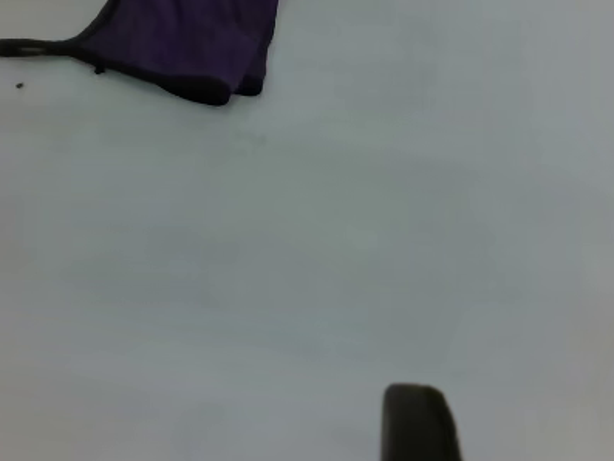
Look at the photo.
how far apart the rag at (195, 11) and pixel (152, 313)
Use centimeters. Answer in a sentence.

A string stretched from the rag at (195, 11) to pixel (152, 313) would measure 20.4 cm.

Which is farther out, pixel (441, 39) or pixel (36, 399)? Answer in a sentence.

In this photo, of pixel (441, 39) and pixel (36, 399), the more distant one is pixel (441, 39).

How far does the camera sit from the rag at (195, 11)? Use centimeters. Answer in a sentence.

The rag at (195, 11) lies at roughly 58.6 cm from the camera.

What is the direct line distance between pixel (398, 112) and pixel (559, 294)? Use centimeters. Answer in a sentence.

A straight line from pixel (398, 112) to pixel (559, 294) would be 14.2 cm long.

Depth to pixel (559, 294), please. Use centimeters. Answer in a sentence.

Along the camera's viewing axis, pixel (559, 294) is 51.9 cm out.

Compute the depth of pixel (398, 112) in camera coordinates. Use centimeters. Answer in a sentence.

Pixel (398, 112) lies at roughly 57.0 cm from the camera.

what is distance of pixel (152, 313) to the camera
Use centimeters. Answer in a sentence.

The estimated depth of pixel (152, 313) from the camera is 49.6 cm.

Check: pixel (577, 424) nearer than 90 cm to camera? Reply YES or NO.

YES

